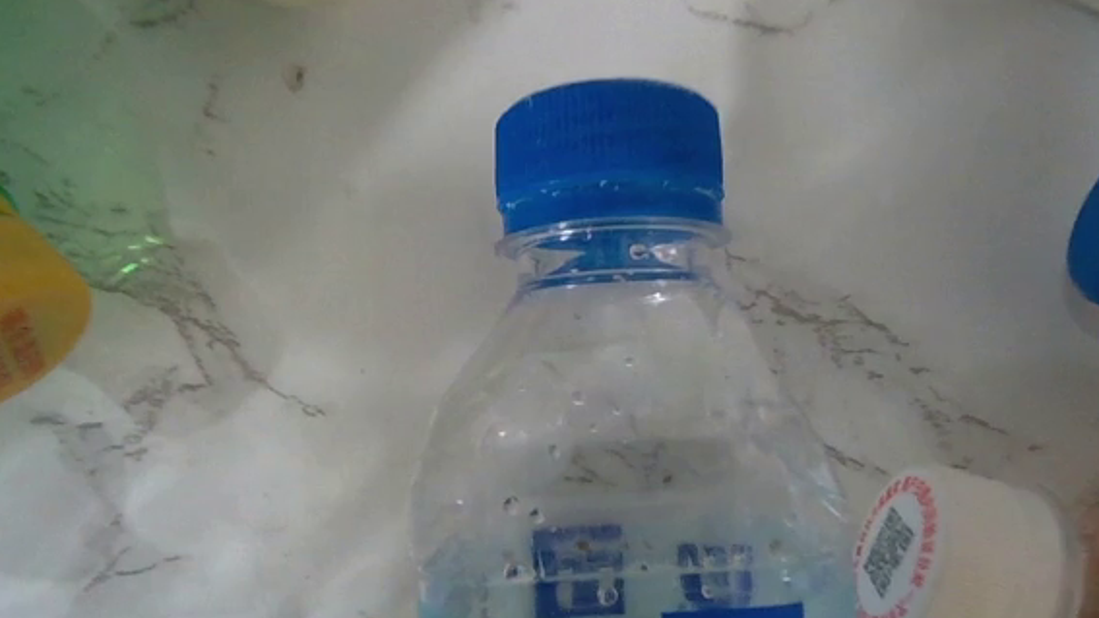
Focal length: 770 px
Which way in the image, up or down, should the robot move the blue-capped bottle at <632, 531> to put it at the blue cap at <594, 150>?

Up

is the blue cap at <594, 150> less than 4 cm across

Yes

